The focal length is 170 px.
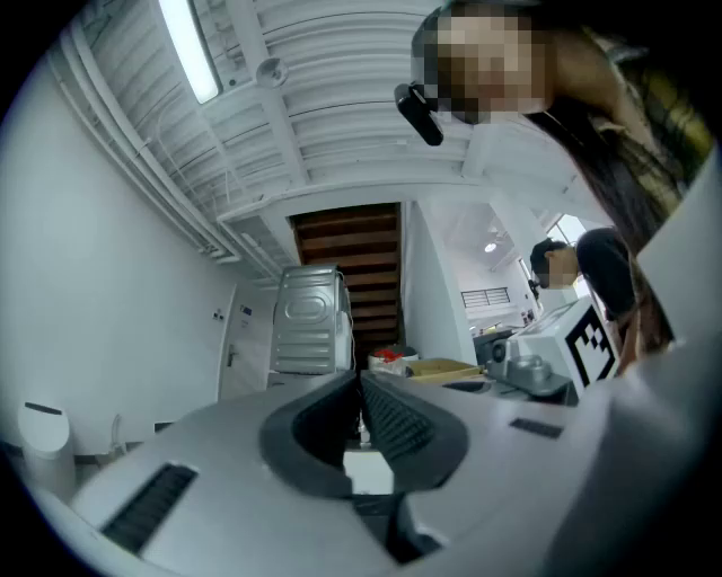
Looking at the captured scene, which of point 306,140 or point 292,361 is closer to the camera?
point 292,361

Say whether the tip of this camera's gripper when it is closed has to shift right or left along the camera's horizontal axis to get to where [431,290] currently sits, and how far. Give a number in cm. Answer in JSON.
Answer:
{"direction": "right", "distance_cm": 60.4}

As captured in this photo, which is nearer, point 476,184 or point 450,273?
point 450,273

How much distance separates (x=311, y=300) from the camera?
1.201 metres

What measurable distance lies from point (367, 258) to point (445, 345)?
1.318m

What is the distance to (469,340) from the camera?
953 millimetres

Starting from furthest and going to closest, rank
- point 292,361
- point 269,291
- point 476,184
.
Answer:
point 269,291 → point 476,184 → point 292,361

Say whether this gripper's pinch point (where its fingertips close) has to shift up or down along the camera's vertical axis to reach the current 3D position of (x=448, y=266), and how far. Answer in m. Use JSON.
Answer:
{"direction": "up", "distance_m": 0.232}

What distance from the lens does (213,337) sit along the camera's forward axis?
5.933ft

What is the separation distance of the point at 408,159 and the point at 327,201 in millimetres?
889

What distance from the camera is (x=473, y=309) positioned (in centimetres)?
308.5

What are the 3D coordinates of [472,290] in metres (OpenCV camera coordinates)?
(2.299, -0.004, 3.171)

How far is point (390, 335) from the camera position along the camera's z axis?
2879 mm

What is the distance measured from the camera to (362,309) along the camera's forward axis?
2559 millimetres

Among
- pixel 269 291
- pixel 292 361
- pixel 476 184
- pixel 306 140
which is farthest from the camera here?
pixel 269 291

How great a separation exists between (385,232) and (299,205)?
993 millimetres

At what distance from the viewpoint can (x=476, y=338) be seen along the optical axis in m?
1.009

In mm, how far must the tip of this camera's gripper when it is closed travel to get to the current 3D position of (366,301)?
2261

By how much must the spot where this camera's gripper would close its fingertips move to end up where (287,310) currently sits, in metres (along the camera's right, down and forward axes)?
(-0.547, 0.094, 1.069)

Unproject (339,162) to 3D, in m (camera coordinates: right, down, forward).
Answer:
(-0.207, -1.198, 1.370)

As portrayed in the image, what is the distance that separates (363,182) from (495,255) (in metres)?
3.259

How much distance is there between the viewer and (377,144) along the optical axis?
1237 millimetres

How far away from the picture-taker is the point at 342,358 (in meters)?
1.063

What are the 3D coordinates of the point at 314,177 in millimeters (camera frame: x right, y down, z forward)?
(-468, -1130, 1487)

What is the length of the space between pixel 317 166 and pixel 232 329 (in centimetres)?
246.6

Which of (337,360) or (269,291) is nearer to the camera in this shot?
(337,360)

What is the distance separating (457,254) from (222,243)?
4058mm
